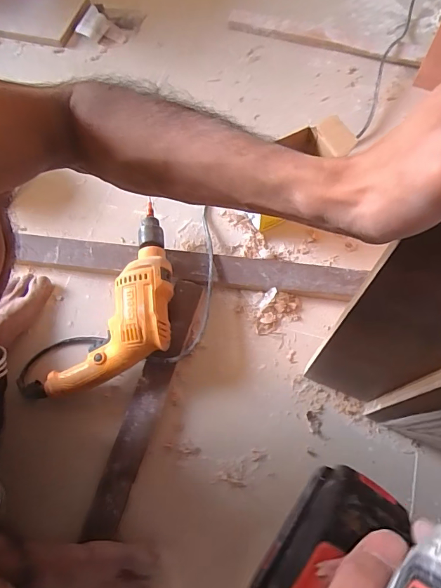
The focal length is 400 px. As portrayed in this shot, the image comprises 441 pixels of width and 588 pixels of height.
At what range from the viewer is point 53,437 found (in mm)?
615

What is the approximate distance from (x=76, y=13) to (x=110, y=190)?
496 mm

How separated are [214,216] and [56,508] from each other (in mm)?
527

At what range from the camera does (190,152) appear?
0.259 m

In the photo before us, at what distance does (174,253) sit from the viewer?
689 millimetres

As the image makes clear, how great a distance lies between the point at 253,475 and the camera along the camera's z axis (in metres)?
0.569

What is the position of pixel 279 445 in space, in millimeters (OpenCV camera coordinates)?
(86, 221, 583)

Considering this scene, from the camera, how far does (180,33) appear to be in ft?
3.056

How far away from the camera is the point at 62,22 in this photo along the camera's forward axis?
936 millimetres

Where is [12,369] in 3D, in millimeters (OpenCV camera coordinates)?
(-327, 119, 631)

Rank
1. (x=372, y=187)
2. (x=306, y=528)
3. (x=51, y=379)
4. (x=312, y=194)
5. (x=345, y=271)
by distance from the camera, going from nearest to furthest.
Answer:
1. (x=372, y=187)
2. (x=312, y=194)
3. (x=306, y=528)
4. (x=51, y=379)
5. (x=345, y=271)

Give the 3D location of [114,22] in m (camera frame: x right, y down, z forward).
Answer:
(-0.248, -0.636, 0.939)

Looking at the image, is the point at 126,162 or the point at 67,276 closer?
the point at 126,162

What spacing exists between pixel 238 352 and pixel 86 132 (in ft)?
1.387

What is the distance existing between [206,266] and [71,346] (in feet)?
0.835

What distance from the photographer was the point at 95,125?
0.289 m

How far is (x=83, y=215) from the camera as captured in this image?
2.468 feet

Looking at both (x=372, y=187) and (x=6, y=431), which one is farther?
(x=6, y=431)

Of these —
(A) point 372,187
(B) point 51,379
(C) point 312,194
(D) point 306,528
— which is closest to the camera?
(A) point 372,187

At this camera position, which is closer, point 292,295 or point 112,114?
point 112,114

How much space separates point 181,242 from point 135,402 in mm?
288

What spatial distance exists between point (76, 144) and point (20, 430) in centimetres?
48.9

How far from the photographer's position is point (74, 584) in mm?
484
